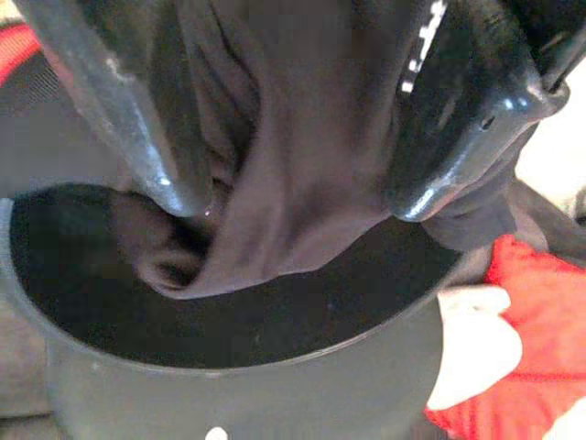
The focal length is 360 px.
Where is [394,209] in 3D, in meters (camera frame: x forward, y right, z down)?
(0.105, 0.029, -0.004)

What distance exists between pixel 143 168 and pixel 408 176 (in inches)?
2.40

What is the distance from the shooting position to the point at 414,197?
90mm

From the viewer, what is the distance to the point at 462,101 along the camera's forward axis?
0.07 metres

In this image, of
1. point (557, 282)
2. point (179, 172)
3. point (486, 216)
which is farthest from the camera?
point (557, 282)

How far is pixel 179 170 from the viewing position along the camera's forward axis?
0.08m

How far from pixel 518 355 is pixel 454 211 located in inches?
24.72

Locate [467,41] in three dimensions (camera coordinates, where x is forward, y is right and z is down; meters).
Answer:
(0.063, 0.031, -0.032)

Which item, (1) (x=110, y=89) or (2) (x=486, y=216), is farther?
(2) (x=486, y=216)

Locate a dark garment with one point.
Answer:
[293, 137]

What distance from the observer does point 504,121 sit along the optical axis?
6.1cm

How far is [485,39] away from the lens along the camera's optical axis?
60mm

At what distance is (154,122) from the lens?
0.204 feet

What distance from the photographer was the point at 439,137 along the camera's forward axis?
0.07 m

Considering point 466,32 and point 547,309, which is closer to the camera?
point 466,32

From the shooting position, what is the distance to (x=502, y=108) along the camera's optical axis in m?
0.06

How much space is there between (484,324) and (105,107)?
73.4cm

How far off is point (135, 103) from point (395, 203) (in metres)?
0.07
